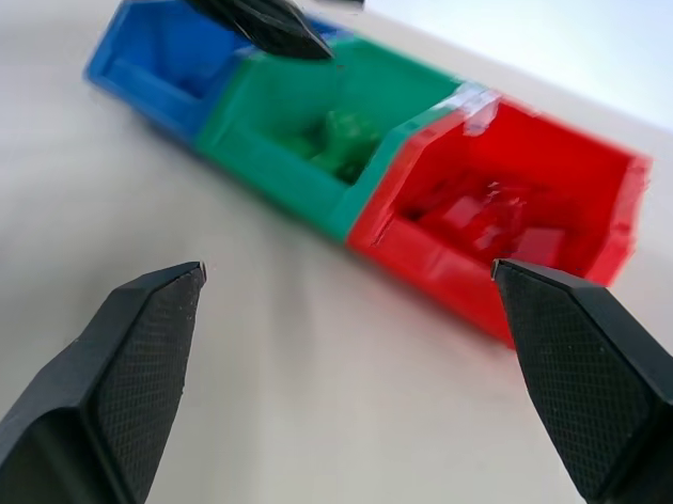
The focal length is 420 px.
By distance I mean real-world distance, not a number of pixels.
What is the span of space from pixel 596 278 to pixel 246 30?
0.680 feet

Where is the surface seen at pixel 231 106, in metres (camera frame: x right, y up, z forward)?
(-0.065, 0.090, 0.258)

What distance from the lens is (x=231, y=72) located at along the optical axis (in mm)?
262

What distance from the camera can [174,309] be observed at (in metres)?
0.082

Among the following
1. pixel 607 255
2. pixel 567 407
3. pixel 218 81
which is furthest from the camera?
pixel 218 81

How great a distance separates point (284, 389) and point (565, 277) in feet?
0.457

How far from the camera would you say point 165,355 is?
7.7cm

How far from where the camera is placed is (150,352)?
0.232ft

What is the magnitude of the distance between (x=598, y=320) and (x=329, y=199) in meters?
0.184

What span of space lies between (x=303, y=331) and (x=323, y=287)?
0.033 meters

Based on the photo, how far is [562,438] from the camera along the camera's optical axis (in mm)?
76

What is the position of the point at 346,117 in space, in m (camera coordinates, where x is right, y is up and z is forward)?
(0.008, 0.104, 0.329)

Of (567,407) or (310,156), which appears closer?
(567,407)

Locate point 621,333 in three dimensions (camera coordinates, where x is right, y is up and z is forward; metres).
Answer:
(0.044, -0.013, 0.066)

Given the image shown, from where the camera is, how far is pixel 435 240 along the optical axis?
0.229 meters

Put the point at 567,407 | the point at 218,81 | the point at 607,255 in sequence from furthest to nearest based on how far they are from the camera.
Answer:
the point at 218,81 → the point at 607,255 → the point at 567,407

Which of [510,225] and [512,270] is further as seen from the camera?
[510,225]

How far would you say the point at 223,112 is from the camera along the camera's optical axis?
10.17 inches

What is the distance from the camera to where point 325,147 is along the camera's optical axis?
0.317 meters

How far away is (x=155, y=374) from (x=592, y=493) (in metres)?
0.075

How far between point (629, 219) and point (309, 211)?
0.549 feet

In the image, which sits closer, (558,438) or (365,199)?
(558,438)

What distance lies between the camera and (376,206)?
0.754 ft
